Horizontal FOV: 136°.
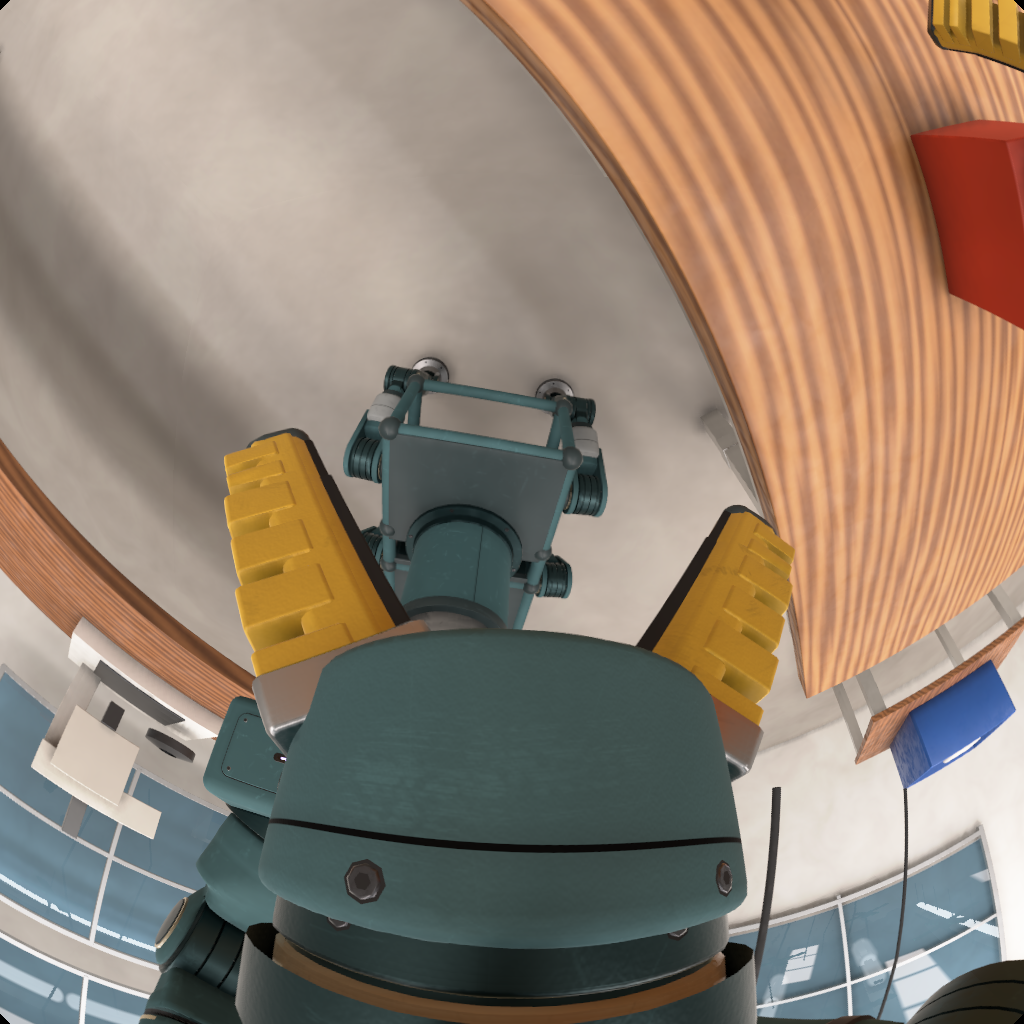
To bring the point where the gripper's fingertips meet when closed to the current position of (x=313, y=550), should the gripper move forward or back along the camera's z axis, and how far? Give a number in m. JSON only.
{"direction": "back", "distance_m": 0.047}

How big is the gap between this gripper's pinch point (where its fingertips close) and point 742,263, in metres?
0.22

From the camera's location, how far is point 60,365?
92.7 cm

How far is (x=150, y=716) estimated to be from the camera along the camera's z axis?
0.81 meters

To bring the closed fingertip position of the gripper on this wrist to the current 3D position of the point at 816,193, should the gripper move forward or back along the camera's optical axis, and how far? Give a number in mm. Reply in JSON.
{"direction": "forward", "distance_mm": 50}

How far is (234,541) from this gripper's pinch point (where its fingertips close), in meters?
0.07

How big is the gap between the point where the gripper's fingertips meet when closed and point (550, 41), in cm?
25.3

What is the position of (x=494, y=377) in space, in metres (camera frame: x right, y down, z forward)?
(-0.044, -0.335, 1.041)

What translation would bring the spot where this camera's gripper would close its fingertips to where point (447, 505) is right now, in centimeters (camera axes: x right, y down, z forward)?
(-10.1, -0.9, 54.2)

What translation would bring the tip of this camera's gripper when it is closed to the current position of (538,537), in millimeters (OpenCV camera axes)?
(41, 42, 583)

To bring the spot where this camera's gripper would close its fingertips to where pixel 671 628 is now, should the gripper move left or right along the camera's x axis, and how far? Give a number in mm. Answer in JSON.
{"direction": "right", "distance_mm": 28}

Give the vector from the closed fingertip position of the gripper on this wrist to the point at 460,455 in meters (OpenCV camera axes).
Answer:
(-0.075, -0.080, 0.490)

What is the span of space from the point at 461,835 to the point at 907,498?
0.49m

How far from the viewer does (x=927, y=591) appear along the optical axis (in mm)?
400

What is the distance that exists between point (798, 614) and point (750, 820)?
11.456ft

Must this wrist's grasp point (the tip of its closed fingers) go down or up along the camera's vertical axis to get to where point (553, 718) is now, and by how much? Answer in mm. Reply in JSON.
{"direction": "down", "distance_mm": 20}

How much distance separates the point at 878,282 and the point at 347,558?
355 millimetres

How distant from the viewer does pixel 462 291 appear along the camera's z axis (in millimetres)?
905

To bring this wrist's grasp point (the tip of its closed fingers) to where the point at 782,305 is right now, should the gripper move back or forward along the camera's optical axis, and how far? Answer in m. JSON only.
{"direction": "forward", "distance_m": 0.101}

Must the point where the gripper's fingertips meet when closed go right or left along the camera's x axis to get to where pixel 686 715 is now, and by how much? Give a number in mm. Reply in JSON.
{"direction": "right", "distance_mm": 19}
